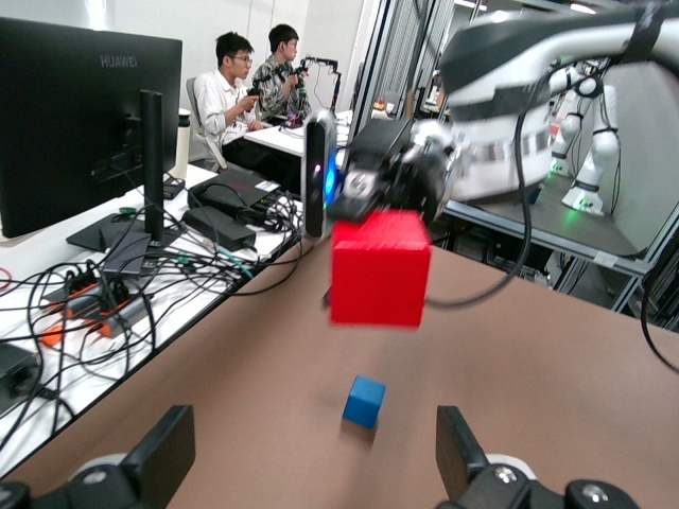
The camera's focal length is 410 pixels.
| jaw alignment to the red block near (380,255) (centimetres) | right: 3.5 and up: 5.6 |
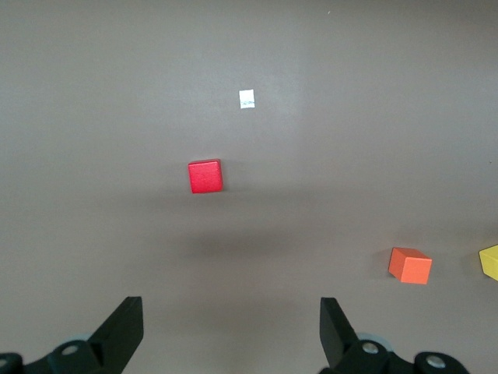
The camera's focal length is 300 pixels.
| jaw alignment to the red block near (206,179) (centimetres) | left: 6.3 and up: 5.1 |
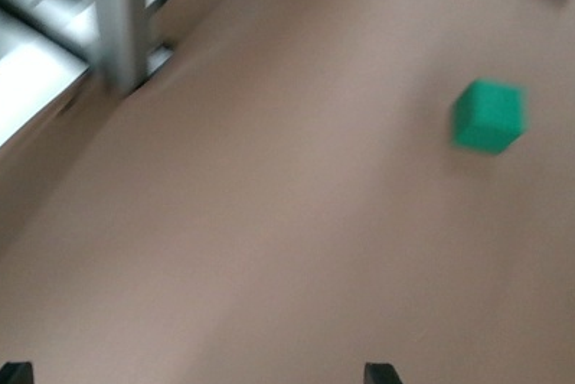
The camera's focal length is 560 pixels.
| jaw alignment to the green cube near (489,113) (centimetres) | right: 24.7 and up: 7.8 |
